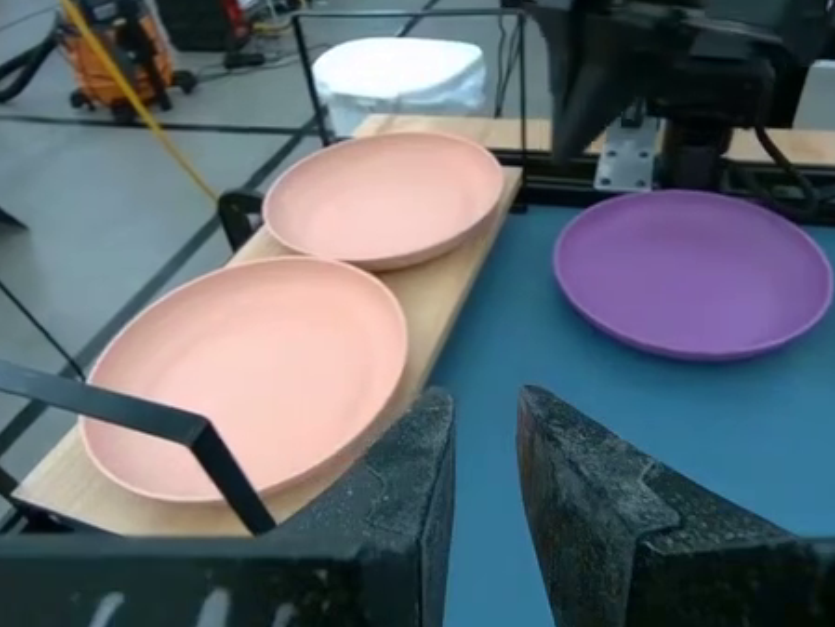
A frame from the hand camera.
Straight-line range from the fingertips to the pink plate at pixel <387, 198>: 43.7 centimetres.
